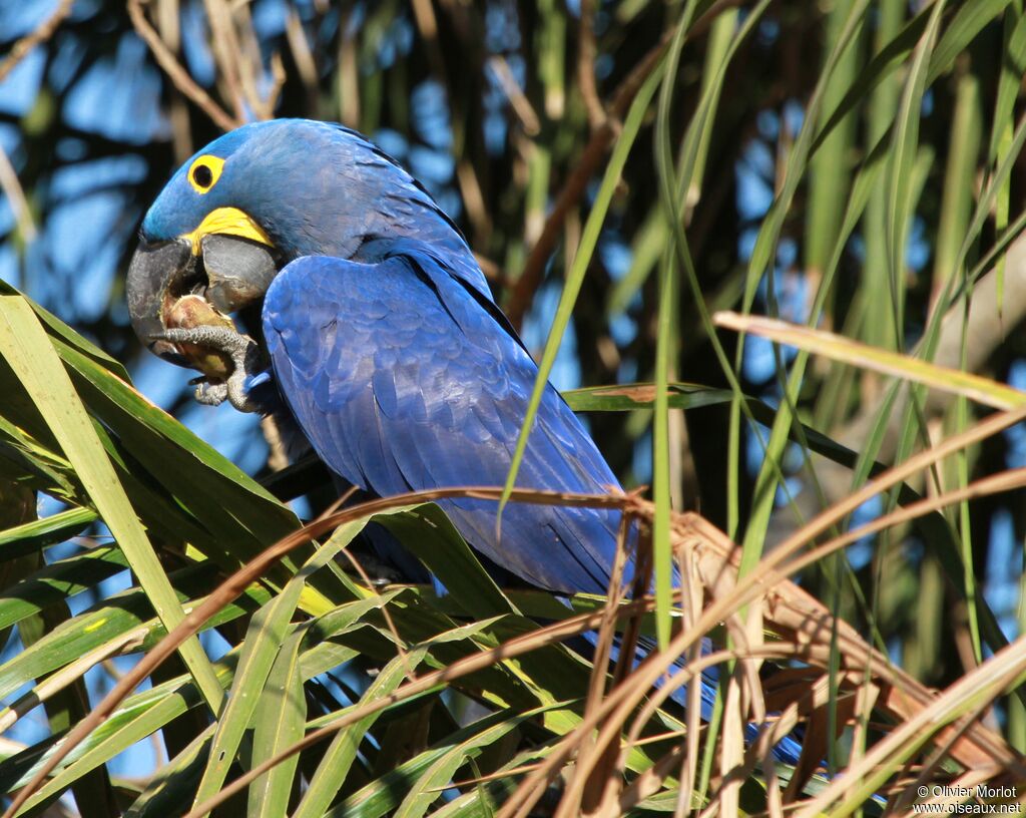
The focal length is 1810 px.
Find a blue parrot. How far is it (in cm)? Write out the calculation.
Position in the image: (374, 340)
Opposite edges: (188, 160), (795, 745)
Span in pixels = sqrt((795 - 188)^2 + (745 - 160)^2) = 843 px
True span: about 56.2 cm
Depth = focal length * true span / span in pixels = 1810 * 56.2 / 843 = 120.7 cm
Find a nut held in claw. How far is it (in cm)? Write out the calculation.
Position in the image: (195, 352)
Opposite edges: (181, 297), (221, 382)
Span in pixels = sqrt((221 - 181)^2 + (382 - 297)^2) = 94 px
True span: about 6.6 cm
Depth = focal length * true span / span in pixels = 1810 * 6.6 / 94 = 127.1 cm
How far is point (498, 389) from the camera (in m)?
1.173
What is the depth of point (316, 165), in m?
1.331
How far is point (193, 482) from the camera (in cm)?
85.6
